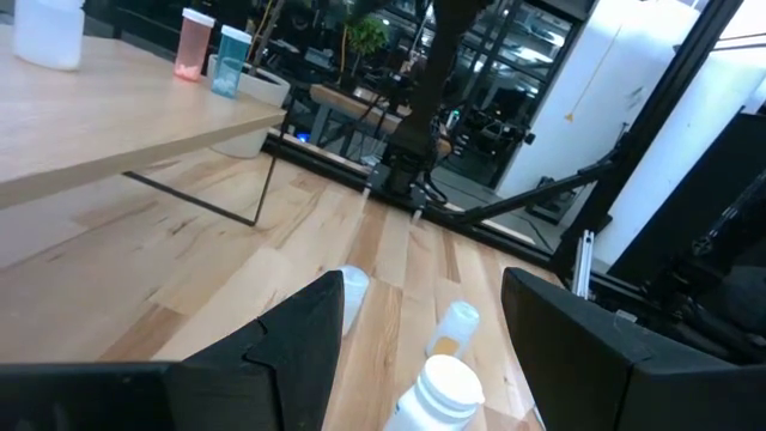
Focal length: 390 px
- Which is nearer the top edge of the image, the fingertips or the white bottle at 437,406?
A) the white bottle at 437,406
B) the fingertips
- B
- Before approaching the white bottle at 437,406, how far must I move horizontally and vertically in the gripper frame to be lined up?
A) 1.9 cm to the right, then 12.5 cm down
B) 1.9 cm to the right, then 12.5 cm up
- A
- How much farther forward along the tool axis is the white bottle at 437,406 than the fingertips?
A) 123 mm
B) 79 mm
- B
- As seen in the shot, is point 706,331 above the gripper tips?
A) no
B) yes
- A
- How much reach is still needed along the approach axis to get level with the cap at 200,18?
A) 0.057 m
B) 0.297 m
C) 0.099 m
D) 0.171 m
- B
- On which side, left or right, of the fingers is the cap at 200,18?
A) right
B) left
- B
